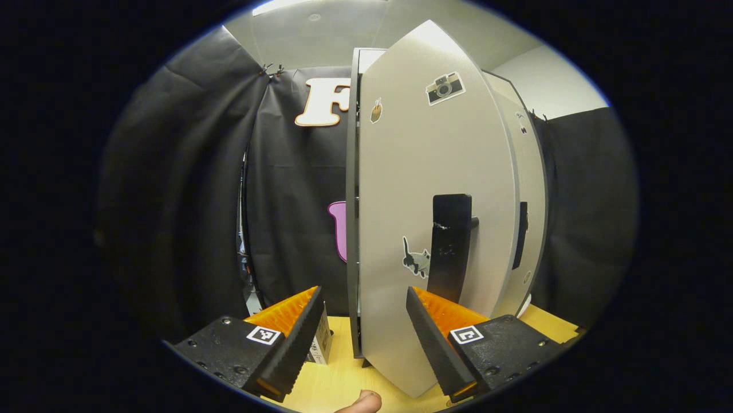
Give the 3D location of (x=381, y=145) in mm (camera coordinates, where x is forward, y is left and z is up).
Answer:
(248, -23, 105)

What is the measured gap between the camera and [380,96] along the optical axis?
0.803 feet

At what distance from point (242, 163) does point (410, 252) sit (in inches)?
25.57

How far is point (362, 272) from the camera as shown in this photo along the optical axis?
303 mm

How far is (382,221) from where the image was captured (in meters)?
0.25

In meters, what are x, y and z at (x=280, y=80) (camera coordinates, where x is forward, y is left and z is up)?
(0.586, 0.403, 0.696)

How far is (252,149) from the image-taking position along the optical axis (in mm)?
563

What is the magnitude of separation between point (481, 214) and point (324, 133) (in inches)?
25.53

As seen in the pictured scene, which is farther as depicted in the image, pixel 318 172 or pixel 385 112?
pixel 318 172

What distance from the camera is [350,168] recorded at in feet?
1.00

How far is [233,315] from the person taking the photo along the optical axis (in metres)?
0.45

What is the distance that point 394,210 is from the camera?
22.5 cm

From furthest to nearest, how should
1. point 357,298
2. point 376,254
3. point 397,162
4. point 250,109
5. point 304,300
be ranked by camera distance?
1. point 250,109
2. point 357,298
3. point 376,254
4. point 397,162
5. point 304,300

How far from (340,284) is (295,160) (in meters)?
0.57

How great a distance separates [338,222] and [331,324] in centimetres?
50.7

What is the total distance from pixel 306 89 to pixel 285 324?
2.840ft

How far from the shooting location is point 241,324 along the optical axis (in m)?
0.06

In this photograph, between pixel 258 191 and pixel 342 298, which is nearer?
pixel 258 191

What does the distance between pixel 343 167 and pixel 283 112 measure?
38.5 cm

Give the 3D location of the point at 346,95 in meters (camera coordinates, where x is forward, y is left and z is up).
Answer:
(0.613, 0.076, 0.529)

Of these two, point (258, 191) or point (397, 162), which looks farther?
point (258, 191)

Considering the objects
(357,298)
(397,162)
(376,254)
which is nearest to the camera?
(397,162)
